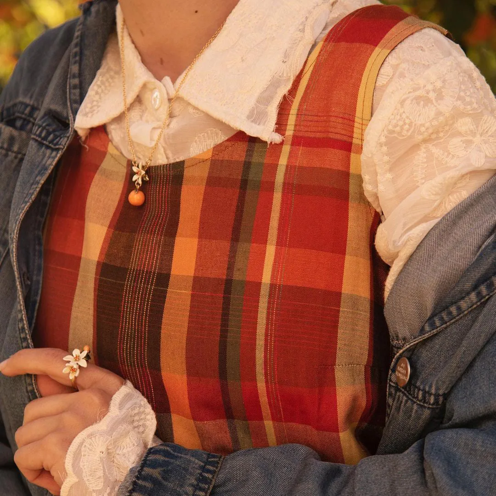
Question: Where along the depth axis is the gold necklace chain at <138, 165>, counting from the camera?
Options: 38.8 centimeters | 124.6 centimeters | 57.3 centimeters | 84.5 centimeters
Answer: 57.3 centimeters

Question: Report the depth value at the plaid top at <239, 270>.
Options: 53.3 centimeters | 110.5 centimeters
Answer: 53.3 centimeters

Question: Tell me if the spot at <129, 104> is nearer to the camera than 33 centimeters.
Options: No | Yes
Answer: No

Question: Which is farther from the spot the photo was taken from, the spot at <43, 66> or the spot at <233, 278>?
Options: the spot at <43, 66> | the spot at <233, 278>
Answer: the spot at <43, 66>

Question: What's the depth to the flower pendant charm at <138, 180>?
Options: 56.6 centimeters | 103.0 centimeters | 17.1 centimeters | 31.1 centimeters
Answer: 56.6 centimeters

